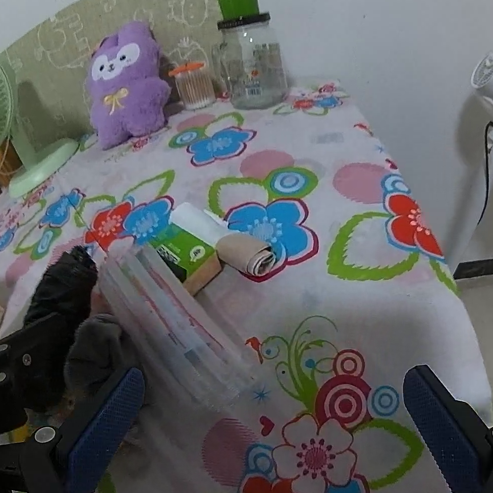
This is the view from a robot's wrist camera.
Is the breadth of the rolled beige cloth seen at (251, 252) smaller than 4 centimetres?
yes
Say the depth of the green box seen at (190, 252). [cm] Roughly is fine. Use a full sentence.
From the viewpoint of this photo, the green box seen at (190, 252) is 20 centimetres away.
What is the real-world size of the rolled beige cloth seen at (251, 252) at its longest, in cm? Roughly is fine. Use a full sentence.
At its longest, the rolled beige cloth seen at (251, 252) measures roughly 4 centimetres.
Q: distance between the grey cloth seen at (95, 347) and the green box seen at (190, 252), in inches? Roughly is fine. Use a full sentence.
The 3D distance between the grey cloth seen at (95, 347) and the green box seen at (190, 252) comes to 4 inches.
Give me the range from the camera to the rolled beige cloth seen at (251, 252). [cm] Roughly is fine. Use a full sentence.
The range from the camera to the rolled beige cloth seen at (251, 252) is 20 centimetres.
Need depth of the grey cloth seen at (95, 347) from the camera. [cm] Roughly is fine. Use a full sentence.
The camera sees the grey cloth seen at (95, 347) at a depth of 13 centimetres.
